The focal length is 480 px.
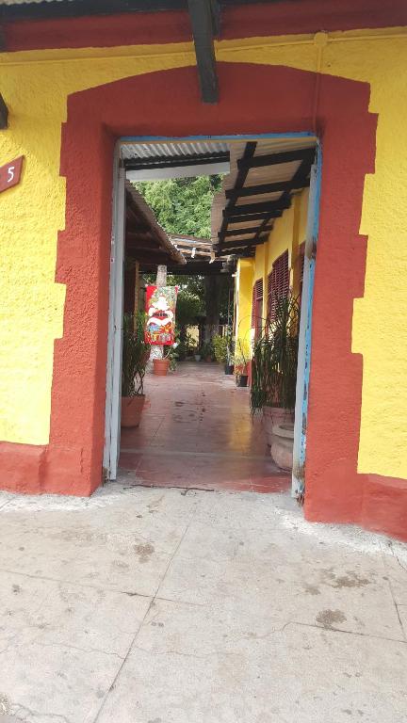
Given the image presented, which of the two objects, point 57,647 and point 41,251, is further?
point 41,251

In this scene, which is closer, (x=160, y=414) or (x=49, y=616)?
(x=49, y=616)

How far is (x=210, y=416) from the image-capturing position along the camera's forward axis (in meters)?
6.61

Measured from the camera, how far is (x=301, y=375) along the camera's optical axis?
3.43m

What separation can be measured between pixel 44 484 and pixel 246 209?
4.50 meters

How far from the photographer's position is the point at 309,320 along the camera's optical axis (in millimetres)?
3369

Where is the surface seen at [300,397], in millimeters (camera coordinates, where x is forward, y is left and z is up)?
(3420, -683, -257)

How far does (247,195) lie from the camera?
18.4 feet

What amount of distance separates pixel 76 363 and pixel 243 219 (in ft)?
15.0

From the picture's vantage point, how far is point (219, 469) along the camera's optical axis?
13.6 ft

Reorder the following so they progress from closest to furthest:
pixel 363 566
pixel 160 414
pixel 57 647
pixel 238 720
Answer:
pixel 238 720 < pixel 57 647 < pixel 363 566 < pixel 160 414

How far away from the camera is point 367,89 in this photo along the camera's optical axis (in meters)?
2.95

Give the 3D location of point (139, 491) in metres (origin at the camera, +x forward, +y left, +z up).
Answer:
(3.54, 0.47, -0.96)

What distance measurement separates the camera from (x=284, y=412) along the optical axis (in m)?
4.59

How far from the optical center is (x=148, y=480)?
378 centimetres

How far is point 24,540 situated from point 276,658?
1587 millimetres

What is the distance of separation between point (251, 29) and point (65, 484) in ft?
10.6

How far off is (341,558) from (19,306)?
8.81 feet

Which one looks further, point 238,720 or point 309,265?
point 309,265

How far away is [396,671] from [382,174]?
2.62 meters

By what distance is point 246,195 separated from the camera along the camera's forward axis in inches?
221

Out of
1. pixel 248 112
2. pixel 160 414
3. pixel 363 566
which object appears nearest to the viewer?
pixel 363 566

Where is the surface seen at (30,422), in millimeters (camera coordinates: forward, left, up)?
(3486, 1246, -438)
